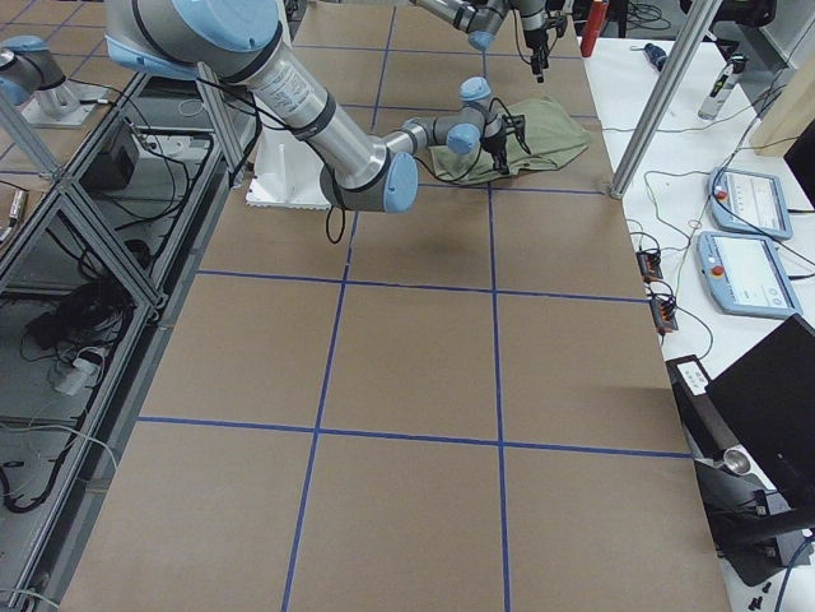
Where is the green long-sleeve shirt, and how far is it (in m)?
(553, 137), 1.601 m
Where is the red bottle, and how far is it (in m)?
(595, 19), 1.998 m
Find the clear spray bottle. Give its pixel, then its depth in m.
(721, 89), 1.764 m
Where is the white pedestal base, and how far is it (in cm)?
(292, 177), 140.5 cm
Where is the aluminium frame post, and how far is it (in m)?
(698, 19), 1.014 m
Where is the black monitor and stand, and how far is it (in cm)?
(750, 429), 93.4 cm
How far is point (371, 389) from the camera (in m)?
1.078
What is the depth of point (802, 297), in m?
1.347
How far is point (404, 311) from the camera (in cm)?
119.9
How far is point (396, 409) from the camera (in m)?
1.049
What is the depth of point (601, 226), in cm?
137.0
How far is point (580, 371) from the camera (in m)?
1.107
